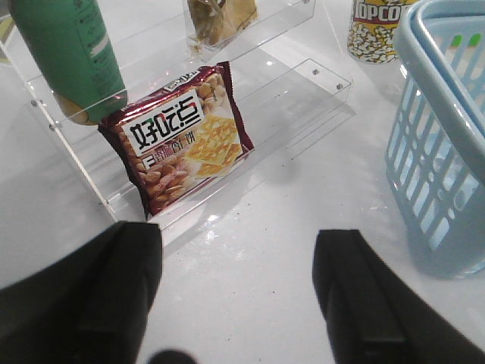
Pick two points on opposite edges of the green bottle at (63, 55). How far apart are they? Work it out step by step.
True size ≈ 6.3 cm
Edge pixels: (39, 68), (106, 34)
Size in the image = sqrt((106 - 39)^2 + (68 - 34)^2) = 75 px
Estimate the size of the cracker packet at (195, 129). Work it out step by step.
True size ≈ 13.5 cm
Edge pixels: (126, 168), (236, 107)
Size in the image = sqrt((236 - 126)^2 + (168 - 107)^2) = 126 px
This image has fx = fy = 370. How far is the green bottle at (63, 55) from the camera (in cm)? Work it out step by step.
Distance from the camera = focal length * true size / size in the image = 370 * 6.3 / 75 = 31.1 cm
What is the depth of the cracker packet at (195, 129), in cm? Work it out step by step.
Distance from the camera = focal length * true size / size in the image = 370 * 13.5 / 126 = 39.6 cm
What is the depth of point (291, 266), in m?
0.373
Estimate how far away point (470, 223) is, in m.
0.286
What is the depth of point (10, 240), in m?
0.402
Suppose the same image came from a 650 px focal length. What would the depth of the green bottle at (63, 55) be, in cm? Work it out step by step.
Distance from the camera = focal length * true size / size in the image = 650 * 6.3 / 75 = 54.6 cm
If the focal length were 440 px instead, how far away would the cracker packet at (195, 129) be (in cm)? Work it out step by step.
Distance from the camera = focal length * true size / size in the image = 440 * 13.5 / 126 = 47.1 cm
